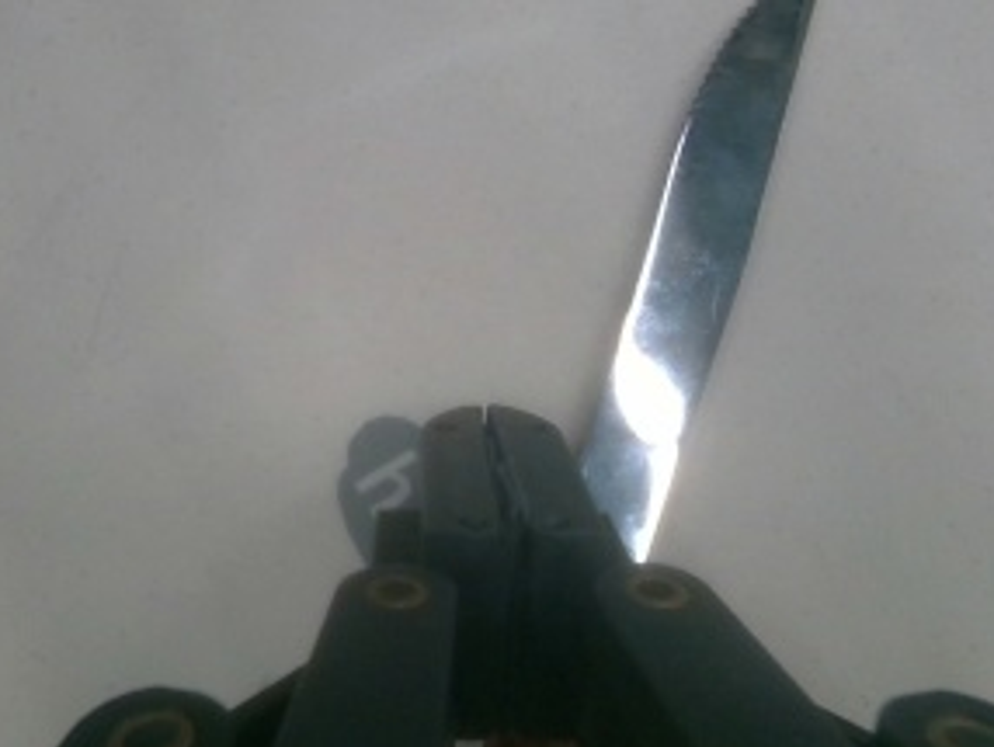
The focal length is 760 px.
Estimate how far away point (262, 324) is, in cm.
12.0
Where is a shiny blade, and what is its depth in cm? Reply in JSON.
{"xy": [686, 262], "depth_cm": 12.1}
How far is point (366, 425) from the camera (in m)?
0.117
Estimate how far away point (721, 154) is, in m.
0.124
